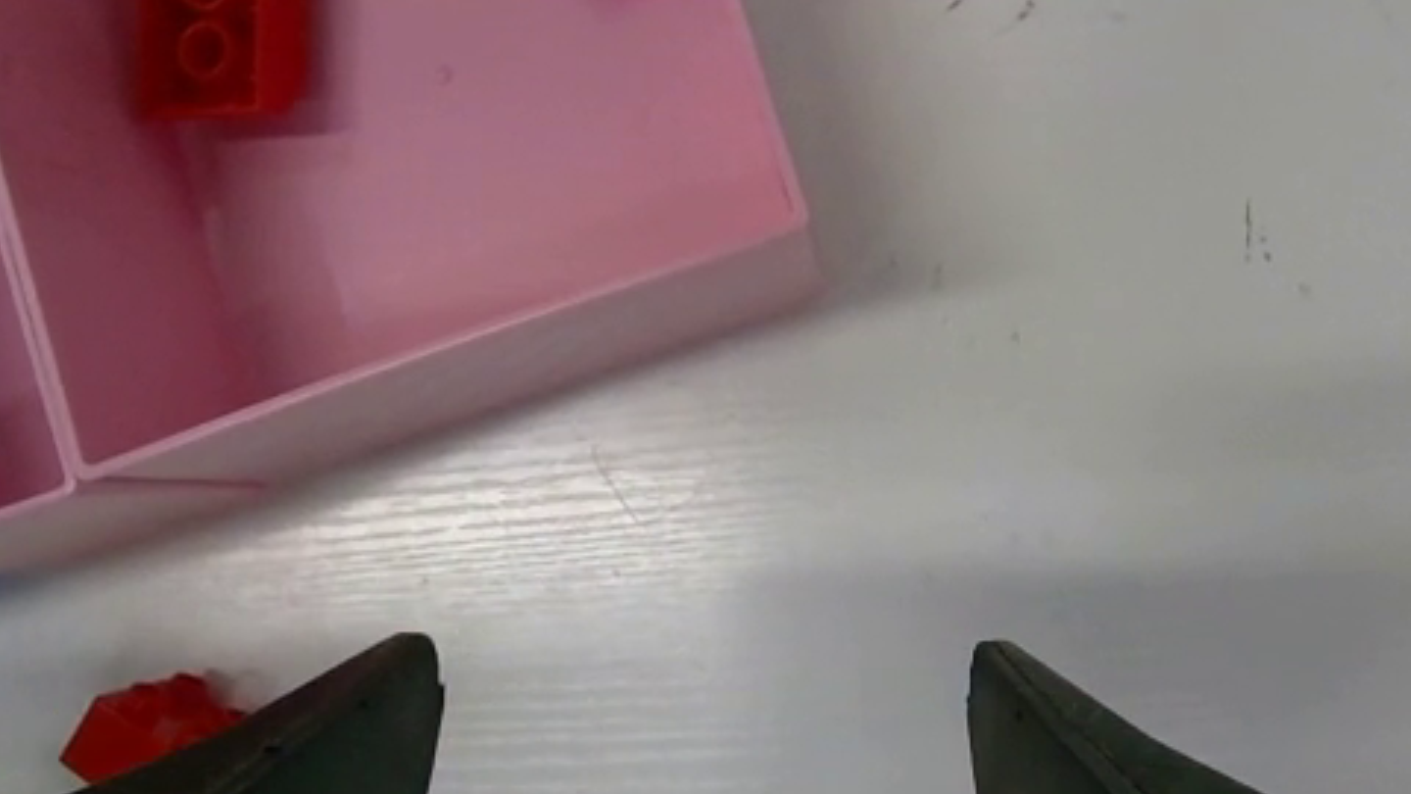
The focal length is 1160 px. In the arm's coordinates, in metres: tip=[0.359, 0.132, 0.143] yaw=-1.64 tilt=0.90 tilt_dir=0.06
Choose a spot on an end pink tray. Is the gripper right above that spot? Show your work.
End pink tray: pixel (74, 322)
Spot straight below the gripper: (810, 607)
Offset right in the picture ≈ -0.139 m
Offset up in the picture ≈ 0.059 m
Picture right, in the arm's axes = (cos(yaw), sin(yaw)) = (cos(-1.64), sin(-1.64)) = (-0.069, -0.998)
Picture up, in the arm's axes = (-sin(yaw), cos(yaw)) = (0.998, -0.069)
Move = offset right * picture right + offset up * picture up = -0.139 * (-0.069, -0.998) + 0.059 * (0.998, -0.069) = (0.068, 0.135) m
New position = tip + move = (0.359, 0.132) + (0.068, 0.135) = (0.427, 0.267) m
Distance to move = sqrt(0.068^2 + 0.135^2) = 0.151 m
Lined up (within 0.02 m)? 0.151 >= 0.02, so no
